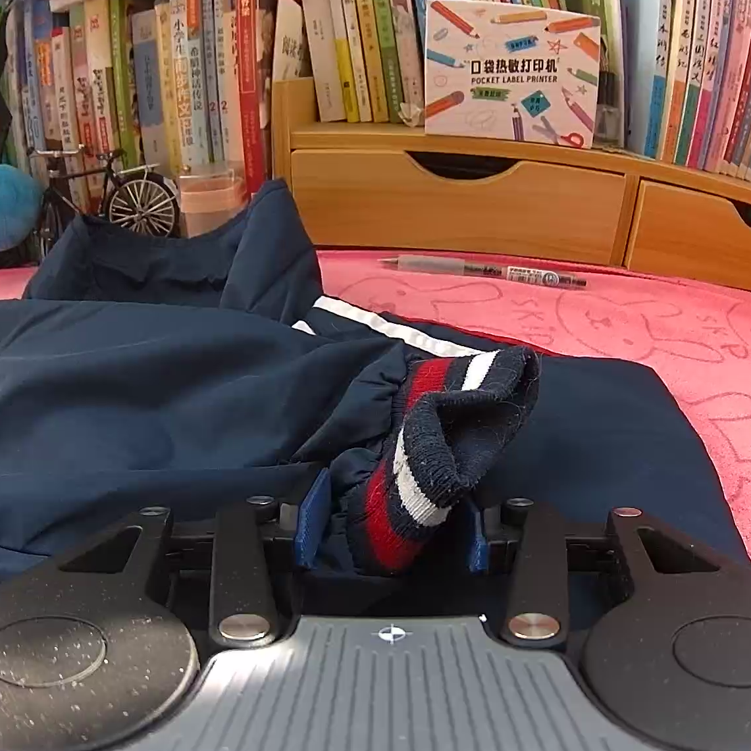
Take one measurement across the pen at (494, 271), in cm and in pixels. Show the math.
Real span ≈ 14.0 cm
Edge pixels: (380, 259), (586, 281)
Span in the image = √((586 − 380)² + (281 − 259)²) = 207 px
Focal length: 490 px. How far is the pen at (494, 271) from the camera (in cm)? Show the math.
Depth = focal length × real span / span in the image = 490 × 14.0 / 207 = 33.1 cm
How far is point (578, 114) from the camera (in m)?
0.276
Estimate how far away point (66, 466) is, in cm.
13.7
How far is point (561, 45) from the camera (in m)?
0.251
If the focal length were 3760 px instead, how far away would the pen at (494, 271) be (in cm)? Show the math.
Depth = focal length × real span / span in the image = 3760 × 14.0 / 207 = 254.3 cm
